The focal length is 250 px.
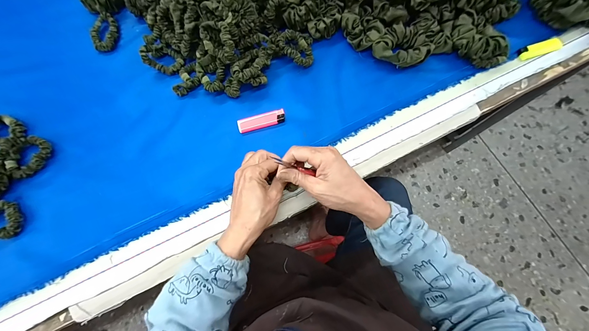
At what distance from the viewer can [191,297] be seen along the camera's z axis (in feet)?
0.952

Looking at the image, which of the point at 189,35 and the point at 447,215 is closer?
the point at 189,35

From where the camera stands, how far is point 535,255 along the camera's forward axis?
113.4 centimetres

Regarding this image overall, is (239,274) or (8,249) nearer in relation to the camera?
(239,274)

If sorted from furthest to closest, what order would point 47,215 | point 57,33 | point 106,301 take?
point 57,33, point 47,215, point 106,301

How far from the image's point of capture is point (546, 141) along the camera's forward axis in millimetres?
1321

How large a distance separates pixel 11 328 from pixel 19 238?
0.123 m

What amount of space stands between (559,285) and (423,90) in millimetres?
1325

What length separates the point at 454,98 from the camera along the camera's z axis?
0.447 metres

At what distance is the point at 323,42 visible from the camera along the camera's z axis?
1.595 ft

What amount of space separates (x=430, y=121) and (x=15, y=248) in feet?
2.236

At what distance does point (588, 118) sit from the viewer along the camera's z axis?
1.382m

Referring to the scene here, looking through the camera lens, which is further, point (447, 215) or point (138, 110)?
point (447, 215)

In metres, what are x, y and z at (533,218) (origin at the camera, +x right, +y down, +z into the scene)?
(1.142, 0.255, 1.194)

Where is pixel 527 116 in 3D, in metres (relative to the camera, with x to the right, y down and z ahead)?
(1.280, -0.268, 1.374)

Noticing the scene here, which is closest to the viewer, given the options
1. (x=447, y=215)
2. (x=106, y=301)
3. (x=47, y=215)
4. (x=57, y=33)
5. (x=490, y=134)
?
(x=106, y=301)

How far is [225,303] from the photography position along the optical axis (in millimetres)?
300

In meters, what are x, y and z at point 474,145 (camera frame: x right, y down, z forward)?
(0.923, -0.102, 1.283)

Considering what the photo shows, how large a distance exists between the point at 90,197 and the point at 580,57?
0.919m

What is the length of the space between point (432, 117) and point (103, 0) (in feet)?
2.169

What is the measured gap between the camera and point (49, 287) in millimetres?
354

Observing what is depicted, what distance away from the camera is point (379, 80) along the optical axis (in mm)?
459

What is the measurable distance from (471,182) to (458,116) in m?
0.994
